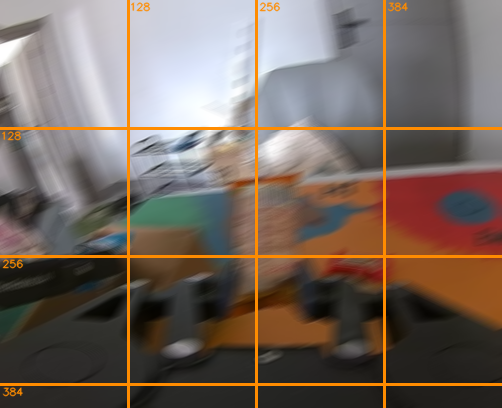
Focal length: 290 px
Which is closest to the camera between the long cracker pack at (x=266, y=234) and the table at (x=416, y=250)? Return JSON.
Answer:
{"answer": "long cracker pack"}
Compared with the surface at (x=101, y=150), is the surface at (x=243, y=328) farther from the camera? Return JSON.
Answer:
{"answer": false}
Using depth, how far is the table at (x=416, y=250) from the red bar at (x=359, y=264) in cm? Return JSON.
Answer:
{"answer_cm": 8.5}
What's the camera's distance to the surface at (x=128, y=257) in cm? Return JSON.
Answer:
{"answer_cm": 35.8}
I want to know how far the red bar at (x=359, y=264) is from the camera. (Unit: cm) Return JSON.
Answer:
{"answer_cm": 30.7}
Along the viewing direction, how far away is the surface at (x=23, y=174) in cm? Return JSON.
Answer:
{"answer_cm": 195.7}
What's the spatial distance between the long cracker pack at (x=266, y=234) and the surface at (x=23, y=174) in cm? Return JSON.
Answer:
{"answer_cm": 271.7}
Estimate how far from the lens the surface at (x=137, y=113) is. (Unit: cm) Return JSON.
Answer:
{"answer_cm": 237.3}
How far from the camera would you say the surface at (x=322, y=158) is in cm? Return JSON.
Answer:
{"answer_cm": 98.0}
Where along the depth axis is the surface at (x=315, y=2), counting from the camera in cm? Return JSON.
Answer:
{"answer_cm": 148.3}
